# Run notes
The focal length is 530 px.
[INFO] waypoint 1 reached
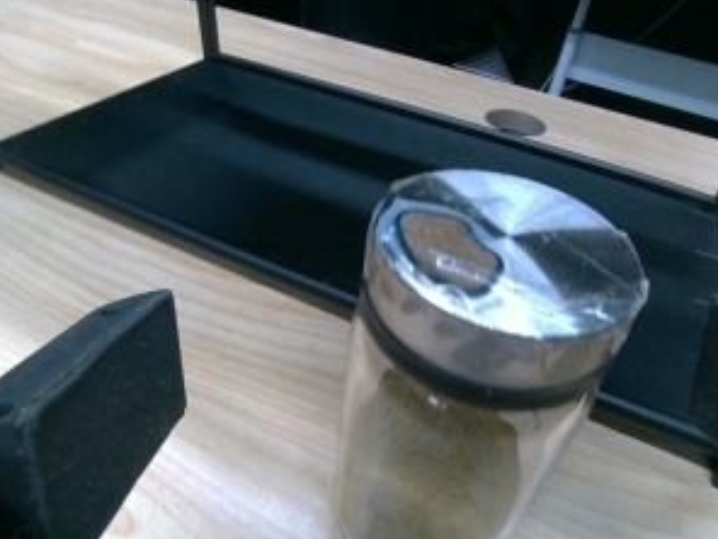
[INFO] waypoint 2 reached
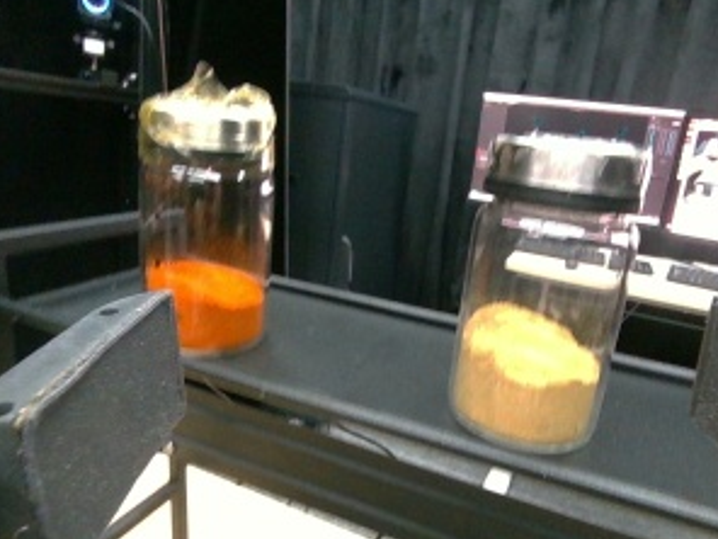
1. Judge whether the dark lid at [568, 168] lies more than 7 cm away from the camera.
yes
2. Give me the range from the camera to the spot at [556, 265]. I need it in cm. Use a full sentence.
The spot at [556, 265] sits 16.5 cm from the camera.
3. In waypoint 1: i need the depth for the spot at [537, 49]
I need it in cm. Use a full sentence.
The camera sees the spot at [537, 49] at a depth of 175.4 cm.
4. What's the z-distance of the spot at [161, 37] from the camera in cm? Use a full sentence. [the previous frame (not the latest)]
The spot at [161, 37] is at a depth of 47.8 cm.
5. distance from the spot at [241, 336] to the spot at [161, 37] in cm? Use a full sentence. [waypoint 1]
The Euclidean distance from the spot at [241, 336] to the spot at [161, 37] measures 37.6 cm.
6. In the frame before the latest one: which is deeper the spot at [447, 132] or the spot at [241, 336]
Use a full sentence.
When the spot at [447, 132] and the spot at [241, 336] are compared by camera distance, the farther is the spot at [447, 132].
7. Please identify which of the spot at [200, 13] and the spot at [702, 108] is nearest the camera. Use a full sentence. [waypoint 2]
Of the spot at [200, 13] and the spot at [702, 108], the lower depth value goes to the spot at [200, 13].
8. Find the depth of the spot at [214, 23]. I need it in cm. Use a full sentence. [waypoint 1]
The camera sees the spot at [214, 23] at a depth of 39.9 cm.
